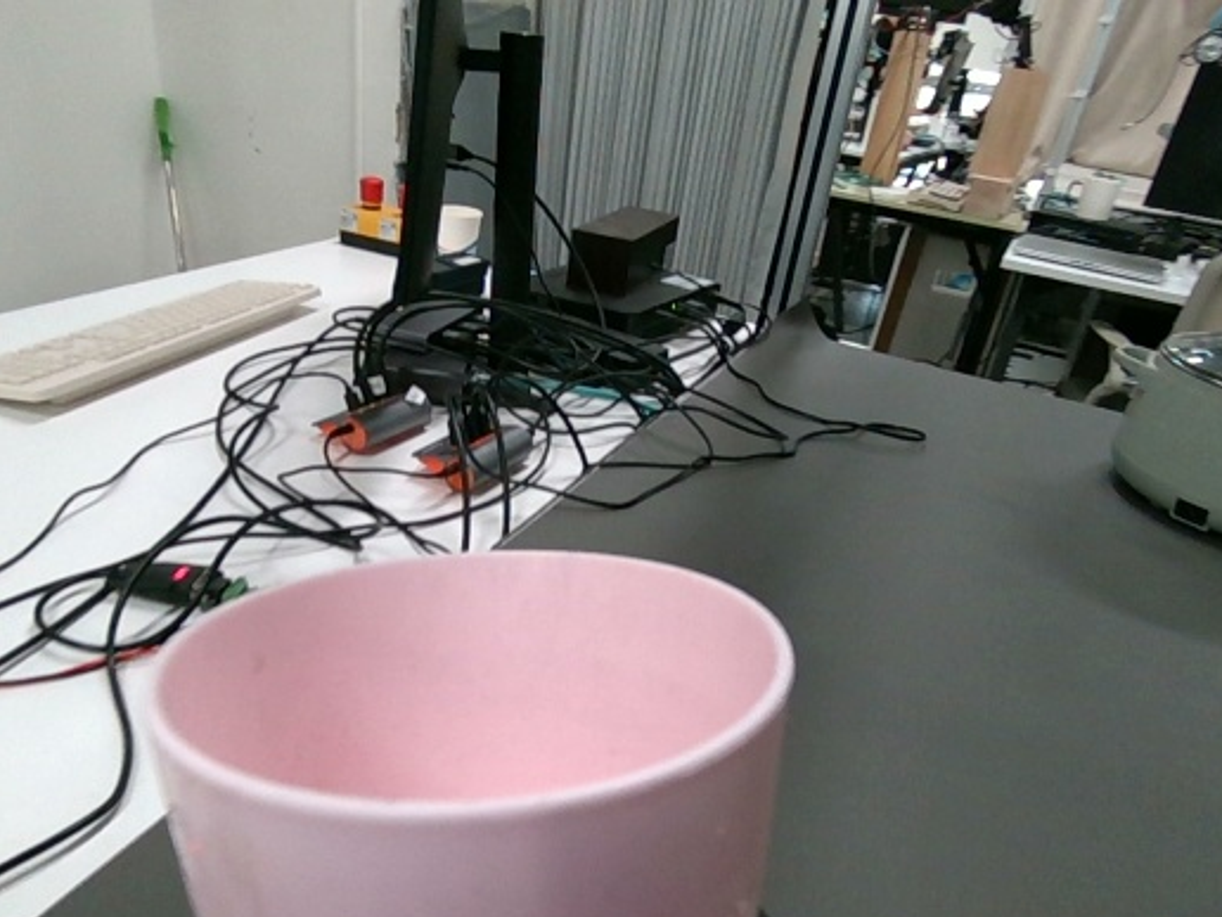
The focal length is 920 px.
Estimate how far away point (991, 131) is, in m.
2.386
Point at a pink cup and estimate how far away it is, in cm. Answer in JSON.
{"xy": [474, 811], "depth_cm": 7.6}
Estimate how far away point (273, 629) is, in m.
0.122
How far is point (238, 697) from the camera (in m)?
0.114
